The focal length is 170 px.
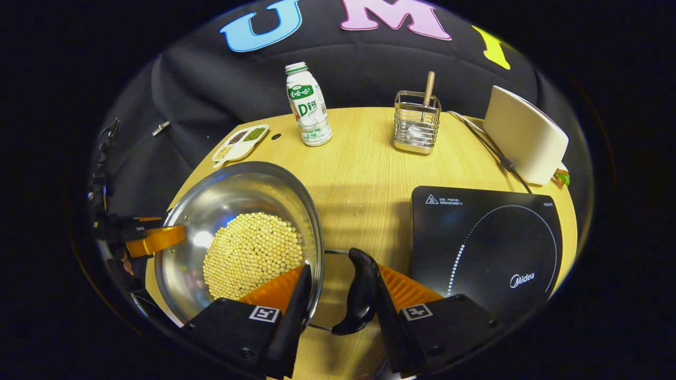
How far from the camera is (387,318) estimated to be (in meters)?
0.07

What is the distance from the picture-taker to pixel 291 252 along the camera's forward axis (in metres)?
0.17

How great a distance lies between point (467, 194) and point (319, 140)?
11.10 inches

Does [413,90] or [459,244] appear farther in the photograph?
[413,90]

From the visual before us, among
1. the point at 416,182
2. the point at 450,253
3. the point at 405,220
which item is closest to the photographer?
the point at 450,253

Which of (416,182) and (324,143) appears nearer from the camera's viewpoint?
(416,182)

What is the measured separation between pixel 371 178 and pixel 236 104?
0.64 metres

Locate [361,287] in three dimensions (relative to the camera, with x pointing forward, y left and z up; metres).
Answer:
(0.104, -0.016, -0.077)

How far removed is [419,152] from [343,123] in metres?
0.21

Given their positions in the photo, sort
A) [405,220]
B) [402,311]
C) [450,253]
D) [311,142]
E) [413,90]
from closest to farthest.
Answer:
[402,311] → [450,253] → [405,220] → [311,142] → [413,90]

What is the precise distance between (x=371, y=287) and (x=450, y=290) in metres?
0.07

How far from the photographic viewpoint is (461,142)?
289mm

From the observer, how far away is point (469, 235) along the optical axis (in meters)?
0.12

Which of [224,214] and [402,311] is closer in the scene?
[402,311]

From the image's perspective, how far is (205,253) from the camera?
18.0 centimetres

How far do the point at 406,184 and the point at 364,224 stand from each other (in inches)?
3.84

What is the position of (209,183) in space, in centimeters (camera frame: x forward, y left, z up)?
(18.6, 18.0, 1.6)

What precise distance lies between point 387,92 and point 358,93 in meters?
0.11

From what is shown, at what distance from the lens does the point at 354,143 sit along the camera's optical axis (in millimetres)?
326

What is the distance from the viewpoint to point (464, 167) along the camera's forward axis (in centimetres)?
24.4

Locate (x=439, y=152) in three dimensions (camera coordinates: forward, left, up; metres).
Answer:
(0.277, -0.191, 0.089)

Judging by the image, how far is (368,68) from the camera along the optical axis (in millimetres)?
411

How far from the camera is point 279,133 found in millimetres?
414
